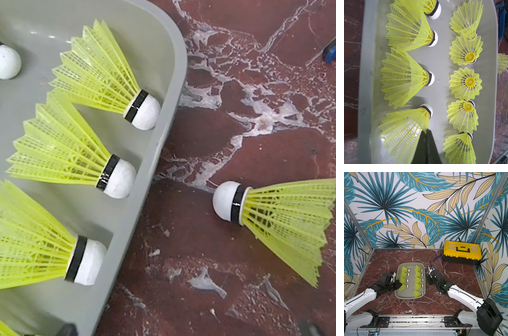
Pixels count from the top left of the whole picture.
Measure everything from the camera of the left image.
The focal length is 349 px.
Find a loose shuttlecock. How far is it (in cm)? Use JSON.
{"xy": [281, 220], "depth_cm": 21.1}
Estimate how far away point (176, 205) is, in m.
0.256
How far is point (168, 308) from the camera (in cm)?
22.6
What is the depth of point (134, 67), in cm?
29.1
